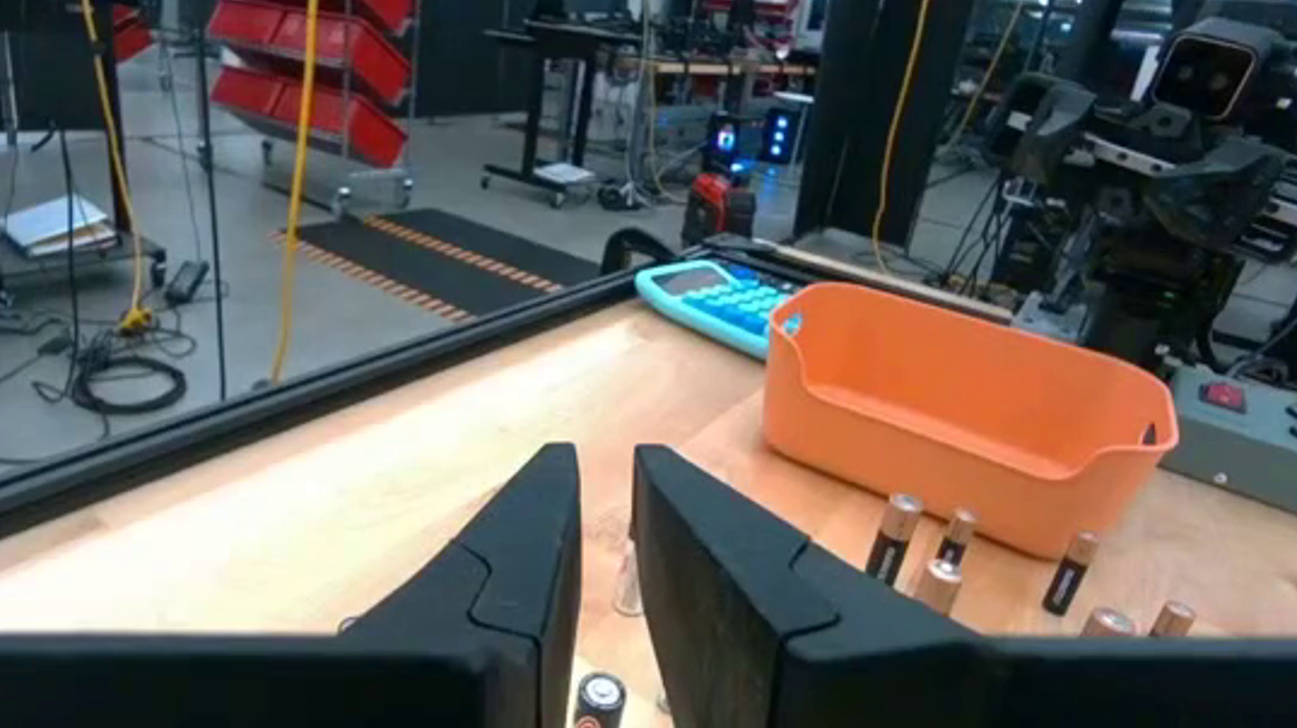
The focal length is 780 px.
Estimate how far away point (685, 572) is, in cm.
8.1
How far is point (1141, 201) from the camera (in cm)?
47.9
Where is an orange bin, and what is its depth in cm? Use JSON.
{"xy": [931, 406], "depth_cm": 52.2}
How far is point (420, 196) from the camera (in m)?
4.195
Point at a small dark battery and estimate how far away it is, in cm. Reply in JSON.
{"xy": [1081, 550], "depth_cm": 35.6}
